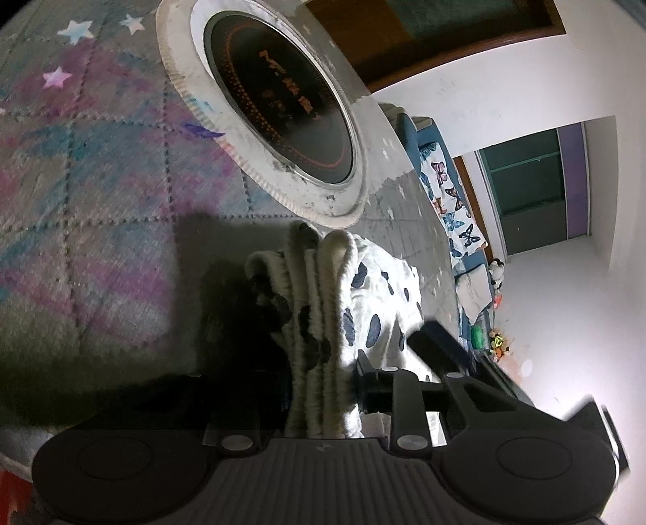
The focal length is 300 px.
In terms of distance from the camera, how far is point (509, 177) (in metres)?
2.802

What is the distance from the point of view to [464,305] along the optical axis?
9.357 feet

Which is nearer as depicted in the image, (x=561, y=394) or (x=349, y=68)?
(x=349, y=68)

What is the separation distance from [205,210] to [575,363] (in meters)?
3.571

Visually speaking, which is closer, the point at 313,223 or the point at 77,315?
the point at 77,315

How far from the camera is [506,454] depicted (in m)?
0.051

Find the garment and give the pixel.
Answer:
(376, 282)

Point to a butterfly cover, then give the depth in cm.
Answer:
(451, 202), 223.2 cm

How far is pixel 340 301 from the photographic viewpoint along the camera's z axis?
0.354 ft

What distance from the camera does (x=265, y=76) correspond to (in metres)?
0.226

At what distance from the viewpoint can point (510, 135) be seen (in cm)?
186.7

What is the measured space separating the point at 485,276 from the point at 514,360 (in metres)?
1.017

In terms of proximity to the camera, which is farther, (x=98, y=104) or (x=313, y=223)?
(x=313, y=223)

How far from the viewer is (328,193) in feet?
0.874

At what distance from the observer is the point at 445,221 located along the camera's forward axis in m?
2.342

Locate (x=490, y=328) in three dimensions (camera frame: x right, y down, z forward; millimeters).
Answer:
(1903, 500, 3073)

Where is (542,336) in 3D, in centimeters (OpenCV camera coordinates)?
(243.9, 58.0, 271.3)

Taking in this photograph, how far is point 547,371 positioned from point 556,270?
4.473 ft

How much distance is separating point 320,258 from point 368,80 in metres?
2.404
